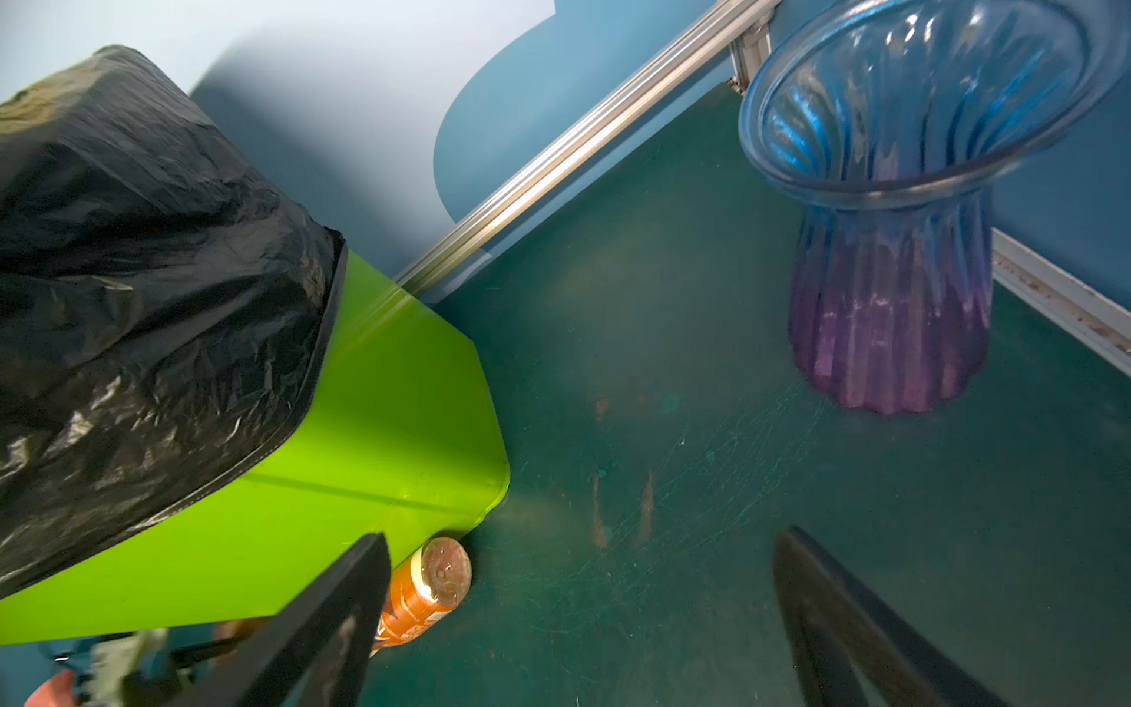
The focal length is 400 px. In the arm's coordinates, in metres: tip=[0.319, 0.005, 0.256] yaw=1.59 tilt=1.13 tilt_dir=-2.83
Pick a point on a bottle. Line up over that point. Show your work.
Bottle: at (430, 582)
Going straight down, the gripper lands at: (752, 584)
Gap right in the image: about -0.250 m
Gap up in the image: about 0.006 m
Image right, in the arm's axes = (cos(yaw), sin(yaw)) = (cos(1.59), sin(1.59)) = (-0.019, 1.000)
Image up, in the arm's axes = (-sin(yaw), cos(yaw)) = (-1.000, -0.019)
Move = gap right * image right + gap up * image up = -0.250 * (-0.019, 1.000) + 0.006 * (-1.000, -0.019) = (-0.001, -0.250) m
Goal = tip + move = (0.319, 0.005) + (-0.001, -0.250) = (0.318, -0.245) m
Length of the move = sqrt((-0.001)^2 + (-0.250)^2) = 0.250 m
Lined up to begin with (within 0.02 m)? 0.250 >= 0.02, so no
